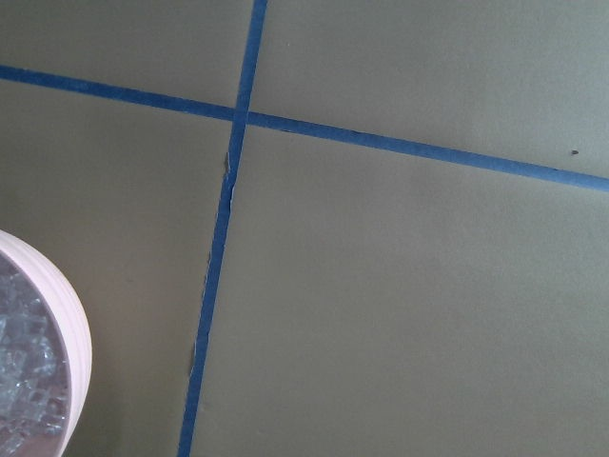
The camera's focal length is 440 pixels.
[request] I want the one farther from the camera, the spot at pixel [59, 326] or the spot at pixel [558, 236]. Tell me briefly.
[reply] The spot at pixel [558, 236] lies farther out.
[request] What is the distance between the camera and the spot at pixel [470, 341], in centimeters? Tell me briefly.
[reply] Depth: 35.5 cm.
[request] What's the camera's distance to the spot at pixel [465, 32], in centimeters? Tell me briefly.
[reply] 33.5 cm from the camera.
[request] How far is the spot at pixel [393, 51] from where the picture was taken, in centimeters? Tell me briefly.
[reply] It's about 33.4 cm away.
